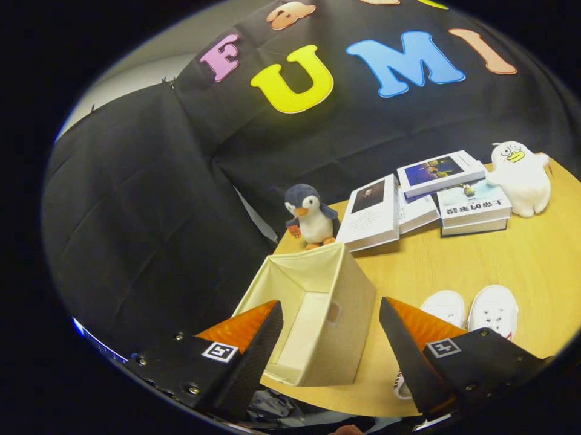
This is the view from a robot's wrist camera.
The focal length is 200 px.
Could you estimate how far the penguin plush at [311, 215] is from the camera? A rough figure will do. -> Roughly 22 inches from the viewpoint.
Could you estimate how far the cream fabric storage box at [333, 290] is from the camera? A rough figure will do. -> Roughly 10 inches from the viewpoint.
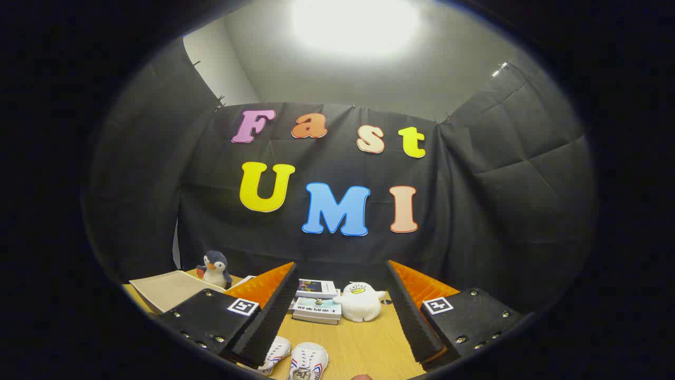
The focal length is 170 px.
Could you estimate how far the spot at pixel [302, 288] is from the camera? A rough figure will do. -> Roughly 23 inches from the viewpoint.
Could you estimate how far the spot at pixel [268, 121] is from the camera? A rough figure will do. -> Roughly 41 inches from the viewpoint.
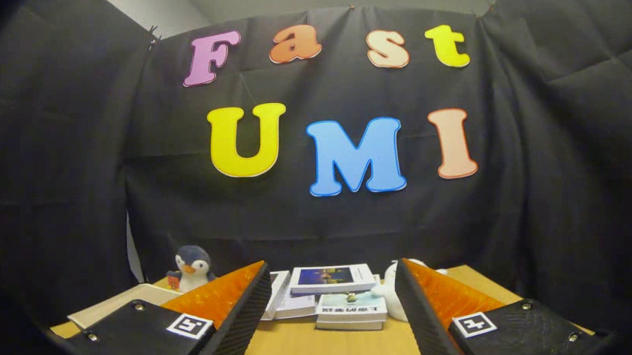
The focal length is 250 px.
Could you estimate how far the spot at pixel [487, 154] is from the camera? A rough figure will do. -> Roughly 35 inches from the viewpoint.
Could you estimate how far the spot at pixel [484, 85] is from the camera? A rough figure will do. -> Roughly 35 inches from the viewpoint.
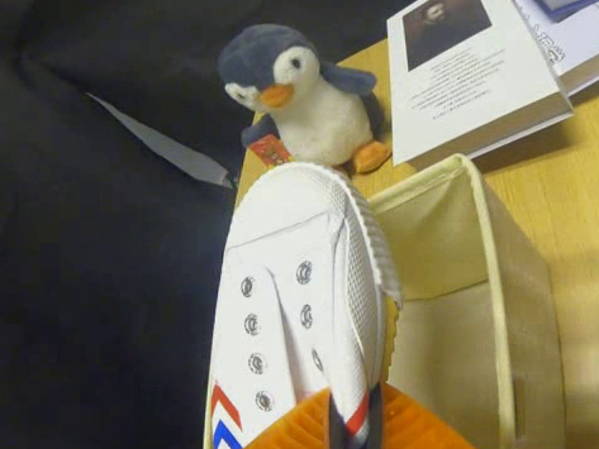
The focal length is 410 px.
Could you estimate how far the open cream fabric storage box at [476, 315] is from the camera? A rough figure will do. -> Roughly 12 inches from the viewpoint.
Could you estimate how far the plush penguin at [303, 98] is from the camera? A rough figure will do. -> Roughly 16 inches from the viewpoint.
